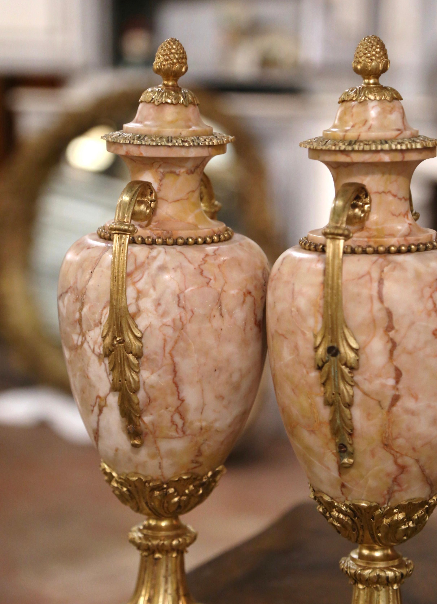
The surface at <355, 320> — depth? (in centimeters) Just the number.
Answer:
77.4
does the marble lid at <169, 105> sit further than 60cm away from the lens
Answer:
Yes.
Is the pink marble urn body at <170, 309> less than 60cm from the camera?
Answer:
No.
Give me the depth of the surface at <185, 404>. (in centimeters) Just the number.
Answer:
83.0
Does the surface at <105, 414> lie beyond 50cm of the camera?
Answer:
Yes.
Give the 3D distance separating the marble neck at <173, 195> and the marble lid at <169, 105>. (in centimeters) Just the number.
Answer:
5.7
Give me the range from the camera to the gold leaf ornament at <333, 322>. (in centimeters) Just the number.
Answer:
77.2
